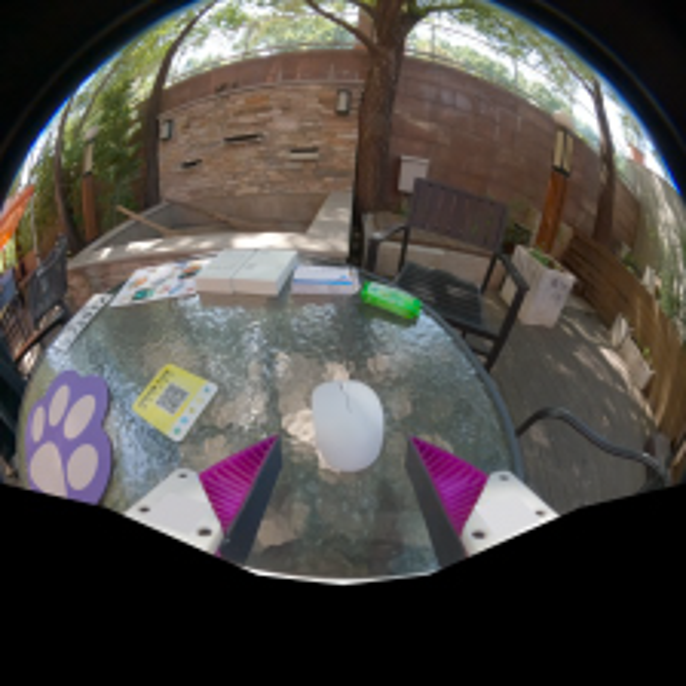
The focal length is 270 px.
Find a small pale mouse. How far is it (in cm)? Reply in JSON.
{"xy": [347, 414], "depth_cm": 21.7}
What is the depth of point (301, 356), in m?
0.314
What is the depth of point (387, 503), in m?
0.192
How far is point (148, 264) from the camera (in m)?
1.295
